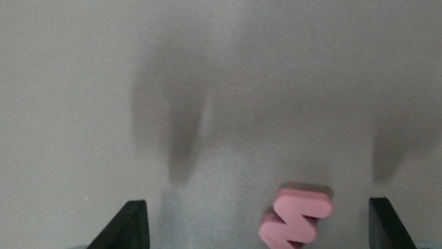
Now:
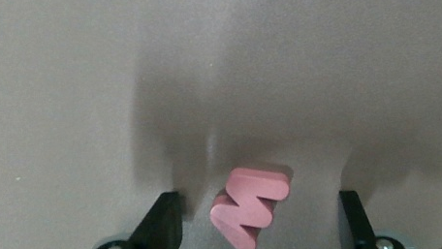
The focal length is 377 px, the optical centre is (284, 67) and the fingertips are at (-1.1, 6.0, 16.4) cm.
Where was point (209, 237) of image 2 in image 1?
out of view
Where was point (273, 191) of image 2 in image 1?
[317, 210]
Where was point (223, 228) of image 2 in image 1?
[271, 243]
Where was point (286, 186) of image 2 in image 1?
[328, 205]
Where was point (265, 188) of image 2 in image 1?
[309, 207]
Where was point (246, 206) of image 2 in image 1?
[293, 224]
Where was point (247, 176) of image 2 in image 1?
[293, 197]
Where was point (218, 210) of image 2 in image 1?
[267, 228]
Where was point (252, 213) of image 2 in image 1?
[298, 230]
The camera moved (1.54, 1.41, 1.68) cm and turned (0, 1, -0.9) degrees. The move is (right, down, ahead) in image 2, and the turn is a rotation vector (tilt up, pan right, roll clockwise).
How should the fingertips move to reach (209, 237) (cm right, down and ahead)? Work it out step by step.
In image 1: out of view, so can't triangulate
Depth: about 16.3 cm
Right of the camera = (x - centre x) * depth / focal length = (209 - 284) * 16.3 / 377 = -3.2 cm
Down from the camera = (y - centre y) * depth / focal length = (237 - 67) * 16.3 / 377 = 7.4 cm
From the fingertips = (right, down, depth) - fingertips = (-3.2, 7.4, 16.3) - (-1.1, 6.0, 16.4) = (-2.1, 1.4, -0.1) cm
Would the fingertips close on that exact spot? maybe
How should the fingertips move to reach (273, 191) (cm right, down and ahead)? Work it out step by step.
In image 1: (317, 210)
Lens distortion: small
Without the rotation = (317, 210) rotated by (0, -1, 0.9) degrees = (308, 210)
Disparity in x = 308 - 273 = 35 px
Pixels from centre = 308 - 284 = 24 px
Depth = (focal length * move right - pixels from centre * move ahead) / disparity = (377 * 1.54 - 24 * 1.68) / 35 = (580.58 - 40.32) / 35 = 540.26 / 35 = 15.4 cm
Right of the camera = (x - centre x) * depth / focal length = (273 - 284) * 15.4 / 377 = -0.4 cm
Down from the camera = (y - centre y) * depth / focal length = (191 - 67) * 15.4 / 377 = 5.1 cm
From the fingertips = (right, down, depth) - fingertips = (-0.4, 5.1, 15.4) - (-1.1, 6.0, 16.4) = (0.7, -0.9, -1.0) cm
Would the fingertips close on that exact spot? yes
